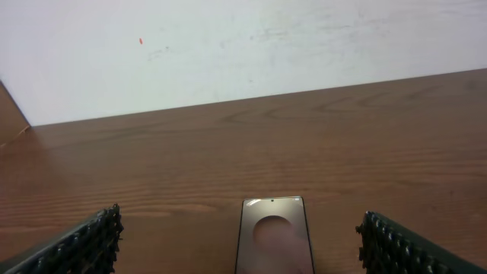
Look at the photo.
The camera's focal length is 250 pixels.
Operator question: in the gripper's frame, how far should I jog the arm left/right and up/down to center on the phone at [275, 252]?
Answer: right by 3.2 centimetres, then down by 15.2 centimetres
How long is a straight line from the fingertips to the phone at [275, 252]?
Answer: 19.1 centimetres
